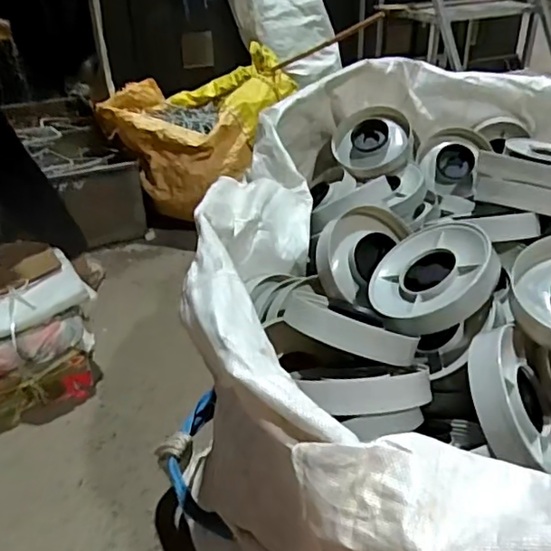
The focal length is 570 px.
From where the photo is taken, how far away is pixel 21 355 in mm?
1214

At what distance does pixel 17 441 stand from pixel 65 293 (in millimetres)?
351

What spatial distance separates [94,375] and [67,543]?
48.0 centimetres

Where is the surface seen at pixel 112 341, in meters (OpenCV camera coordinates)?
(-0.449, 0.182, 1.586)

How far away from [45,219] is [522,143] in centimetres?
116.4

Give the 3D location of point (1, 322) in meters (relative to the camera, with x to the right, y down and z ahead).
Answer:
(-0.591, 0.102, 1.243)

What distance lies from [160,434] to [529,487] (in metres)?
0.924

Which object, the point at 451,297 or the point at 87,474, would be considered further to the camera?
the point at 87,474

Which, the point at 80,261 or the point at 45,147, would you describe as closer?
the point at 80,261

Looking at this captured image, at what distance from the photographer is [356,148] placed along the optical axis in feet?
3.865

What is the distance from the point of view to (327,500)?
16.36 inches

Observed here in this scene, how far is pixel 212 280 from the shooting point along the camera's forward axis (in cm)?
58.4

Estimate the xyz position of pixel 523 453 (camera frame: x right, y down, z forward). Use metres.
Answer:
(0.229, 0.165, 0.527)

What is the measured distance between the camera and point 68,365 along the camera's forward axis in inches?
52.51

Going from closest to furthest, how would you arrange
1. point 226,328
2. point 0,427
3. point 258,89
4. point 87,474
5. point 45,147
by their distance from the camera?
point 226,328, point 87,474, point 0,427, point 258,89, point 45,147

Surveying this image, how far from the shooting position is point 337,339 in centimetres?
64.8

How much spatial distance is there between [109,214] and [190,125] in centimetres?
42.0

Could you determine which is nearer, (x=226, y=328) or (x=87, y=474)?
(x=226, y=328)

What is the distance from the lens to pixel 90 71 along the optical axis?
2522 mm

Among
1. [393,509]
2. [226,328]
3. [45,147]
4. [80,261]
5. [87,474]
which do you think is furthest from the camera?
[45,147]

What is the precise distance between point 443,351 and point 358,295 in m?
0.145

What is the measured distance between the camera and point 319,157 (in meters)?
1.234

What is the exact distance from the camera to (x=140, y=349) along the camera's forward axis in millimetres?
1588
